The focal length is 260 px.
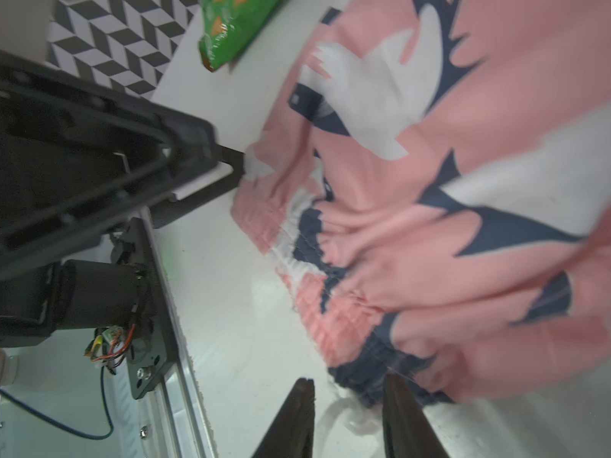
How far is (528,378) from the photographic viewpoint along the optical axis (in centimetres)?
9.2

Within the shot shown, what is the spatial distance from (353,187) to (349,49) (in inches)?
3.24

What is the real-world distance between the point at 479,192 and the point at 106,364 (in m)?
0.420

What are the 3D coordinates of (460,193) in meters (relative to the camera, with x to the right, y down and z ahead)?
(0.063, -0.013, 0.102)

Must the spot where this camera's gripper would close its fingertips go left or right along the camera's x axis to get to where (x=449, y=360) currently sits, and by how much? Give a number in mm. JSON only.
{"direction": "right", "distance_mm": 50}

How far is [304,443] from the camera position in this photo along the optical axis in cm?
7.3

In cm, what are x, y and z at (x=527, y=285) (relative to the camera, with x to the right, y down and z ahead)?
(8.0, 1.9, 8.9)

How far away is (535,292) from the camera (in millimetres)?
86

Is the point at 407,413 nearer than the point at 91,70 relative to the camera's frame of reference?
Yes

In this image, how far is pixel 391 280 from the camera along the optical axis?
0.114 metres

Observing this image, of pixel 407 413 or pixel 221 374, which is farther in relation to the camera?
pixel 221 374

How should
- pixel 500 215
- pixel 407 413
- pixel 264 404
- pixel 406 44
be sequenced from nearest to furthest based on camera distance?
pixel 407 413, pixel 500 215, pixel 406 44, pixel 264 404

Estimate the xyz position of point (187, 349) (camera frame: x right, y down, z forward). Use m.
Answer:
(-0.117, 0.112, 0.260)

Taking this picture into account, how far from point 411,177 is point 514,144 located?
0.043 m

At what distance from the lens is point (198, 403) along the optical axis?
0.236 m

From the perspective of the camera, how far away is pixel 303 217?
0.156 meters

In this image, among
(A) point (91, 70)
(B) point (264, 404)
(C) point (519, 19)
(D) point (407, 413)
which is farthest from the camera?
(A) point (91, 70)

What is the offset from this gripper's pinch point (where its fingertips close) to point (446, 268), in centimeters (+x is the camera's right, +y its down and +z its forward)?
(4.8, -3.7, 0.7)

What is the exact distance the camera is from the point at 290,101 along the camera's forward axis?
6.73 inches

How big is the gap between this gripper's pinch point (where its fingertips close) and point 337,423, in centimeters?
8.2

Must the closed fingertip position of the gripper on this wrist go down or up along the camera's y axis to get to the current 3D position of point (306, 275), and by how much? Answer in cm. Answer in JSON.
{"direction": "up", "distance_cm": 2.7}

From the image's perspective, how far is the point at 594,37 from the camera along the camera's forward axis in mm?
98

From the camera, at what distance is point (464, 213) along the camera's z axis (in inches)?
3.98

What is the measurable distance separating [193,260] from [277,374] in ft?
0.496

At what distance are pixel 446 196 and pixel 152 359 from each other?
0.308 m

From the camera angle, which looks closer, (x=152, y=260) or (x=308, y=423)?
(x=308, y=423)
